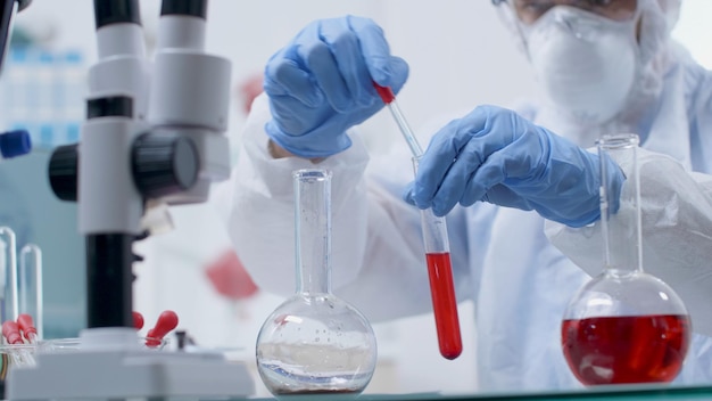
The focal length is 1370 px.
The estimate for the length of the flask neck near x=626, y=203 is 11.0 centimeters.
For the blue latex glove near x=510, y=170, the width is 8.3 centimeters.
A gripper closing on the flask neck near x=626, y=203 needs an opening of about 3.1 centimeters.
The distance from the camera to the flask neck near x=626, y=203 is 109.0 centimeters.
